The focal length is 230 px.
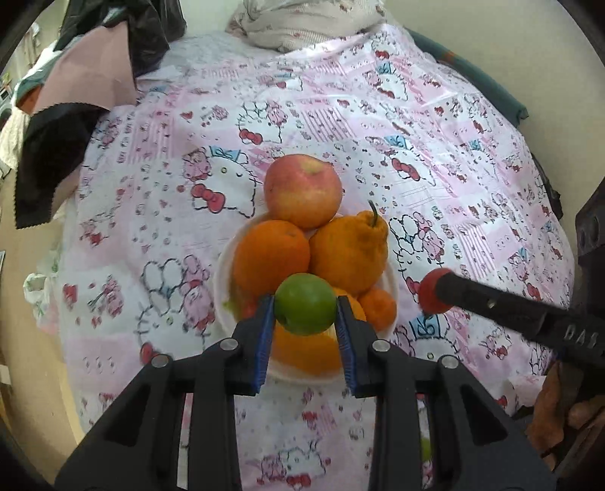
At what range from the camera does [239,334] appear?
0.285 feet

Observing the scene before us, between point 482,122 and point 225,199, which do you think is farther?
point 482,122

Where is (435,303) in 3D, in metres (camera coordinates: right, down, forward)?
(0.084, 0.039, 0.128)

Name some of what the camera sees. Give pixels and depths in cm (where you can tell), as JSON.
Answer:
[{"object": "stem", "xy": [375, 215], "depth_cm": 20.2}, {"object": "white plate", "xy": [223, 272], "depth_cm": 22.5}, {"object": "small mandarin", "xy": [378, 308], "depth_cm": 21.1}, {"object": "apple", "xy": [302, 190], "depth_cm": 20.7}, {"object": "folded grey cloth", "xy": [302, 22]}]

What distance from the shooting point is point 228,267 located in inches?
9.05

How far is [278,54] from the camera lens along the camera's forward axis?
633mm

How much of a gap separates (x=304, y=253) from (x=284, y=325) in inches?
3.81

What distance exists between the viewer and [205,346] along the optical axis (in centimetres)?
19.8

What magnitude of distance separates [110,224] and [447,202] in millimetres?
531

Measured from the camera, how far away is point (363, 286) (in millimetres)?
218

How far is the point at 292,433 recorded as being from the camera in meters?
0.171

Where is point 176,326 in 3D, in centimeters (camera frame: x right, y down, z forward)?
(-13.0, 8.6, 20.0)

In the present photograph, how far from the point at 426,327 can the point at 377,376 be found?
0.235 metres

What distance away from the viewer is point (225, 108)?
380 millimetres

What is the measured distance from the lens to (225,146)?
13.40 inches

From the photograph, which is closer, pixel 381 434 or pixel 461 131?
pixel 381 434

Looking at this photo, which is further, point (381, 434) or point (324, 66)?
point (324, 66)

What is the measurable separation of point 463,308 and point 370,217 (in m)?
0.117
